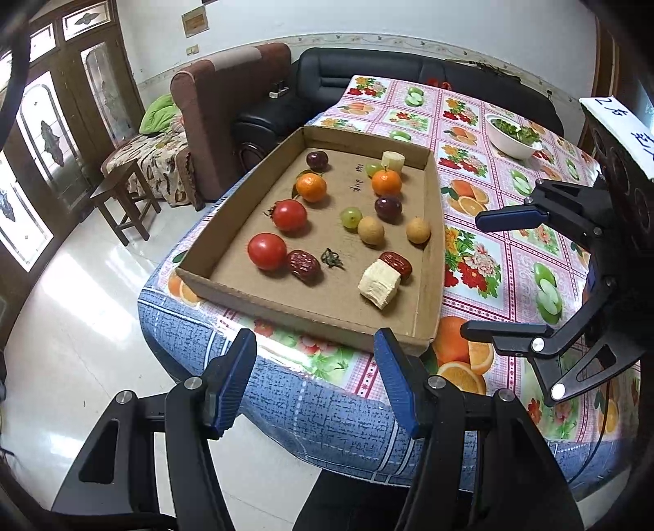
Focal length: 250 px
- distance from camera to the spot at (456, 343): 17.9 centimeters.
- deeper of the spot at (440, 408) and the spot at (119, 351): The spot at (119, 351).
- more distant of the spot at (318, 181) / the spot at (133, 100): The spot at (133, 100).
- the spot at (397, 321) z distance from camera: 19.2 centimeters.
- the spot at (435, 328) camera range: 15.0 centimeters.
